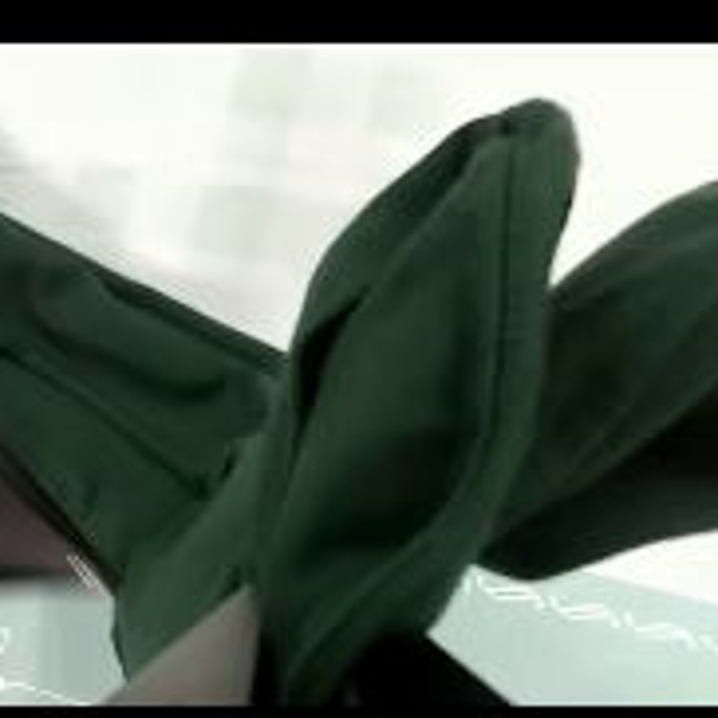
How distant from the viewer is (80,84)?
0.535 m

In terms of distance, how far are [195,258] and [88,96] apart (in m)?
0.120

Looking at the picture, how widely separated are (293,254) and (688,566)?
0.255 metres

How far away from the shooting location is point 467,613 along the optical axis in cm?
45.0

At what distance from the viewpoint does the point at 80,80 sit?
21.05 inches

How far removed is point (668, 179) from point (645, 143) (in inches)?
0.86

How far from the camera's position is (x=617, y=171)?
18.75 inches

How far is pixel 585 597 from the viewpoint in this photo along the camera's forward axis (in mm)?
441

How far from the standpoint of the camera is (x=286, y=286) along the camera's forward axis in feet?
1.627

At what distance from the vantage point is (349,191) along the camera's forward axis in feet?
1.636

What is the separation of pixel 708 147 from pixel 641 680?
0.262 metres

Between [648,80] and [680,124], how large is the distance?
0.028 metres

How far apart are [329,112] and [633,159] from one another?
0.528ft

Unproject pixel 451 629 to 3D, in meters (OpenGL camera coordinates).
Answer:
(0.047, -0.136, -0.450)

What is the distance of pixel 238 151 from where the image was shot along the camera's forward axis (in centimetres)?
51.3

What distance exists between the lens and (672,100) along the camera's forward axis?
477 millimetres

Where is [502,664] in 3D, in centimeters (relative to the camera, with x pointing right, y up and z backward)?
(7.1, -15.1, -44.3)

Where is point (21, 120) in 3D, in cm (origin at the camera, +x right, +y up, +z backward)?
(-20.1, 14.2, -53.8)
